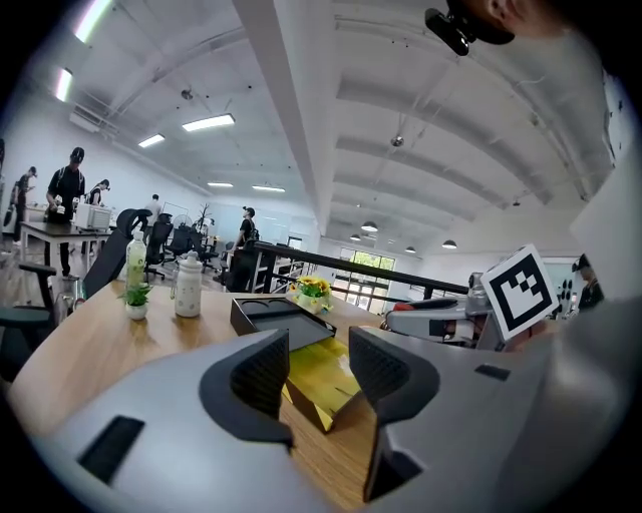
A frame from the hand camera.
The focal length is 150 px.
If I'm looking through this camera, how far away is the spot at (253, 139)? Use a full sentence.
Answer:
From the lens, the spot at (253, 139) is about 3.08m away.
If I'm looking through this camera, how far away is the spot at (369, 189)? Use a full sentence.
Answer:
From the lens, the spot at (369, 189) is about 4.38m away.
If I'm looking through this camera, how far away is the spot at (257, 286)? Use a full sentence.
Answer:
From the lens, the spot at (257, 286) is about 1.44m away.
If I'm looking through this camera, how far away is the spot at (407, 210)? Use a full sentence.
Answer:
From the lens, the spot at (407, 210) is about 4.88m away.
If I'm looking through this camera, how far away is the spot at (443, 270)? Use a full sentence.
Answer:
From the lens, the spot at (443, 270) is about 5.07m away.
